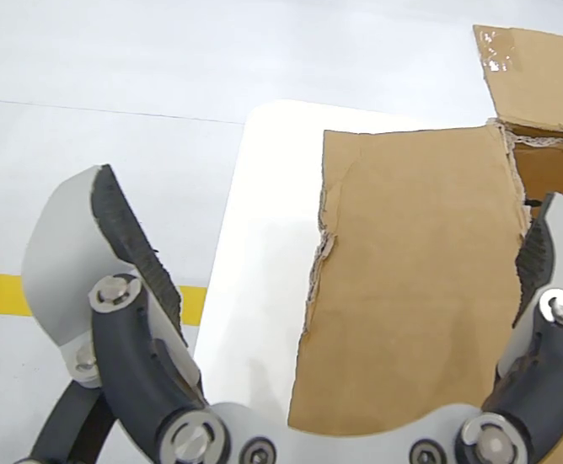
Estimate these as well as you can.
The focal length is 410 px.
Which is the more distant of the spot at pixel (208,66) and the spot at pixel (519,130)? Answer: spot at pixel (208,66)
Please report the distance between the lens and the spot at pixel (46,96). (Unit: feet) Digits only. Answer: 4.4
Tell me the distance from the viewpoint to the spot at pixel (146,16). (Unit: feet) Digits only. Answer: 5.3
Of the spot at pixel (173,463) and the spot at pixel (211,95), is the latter farther from the camera? Write 1 for yes and 0 for no. Answer: 1
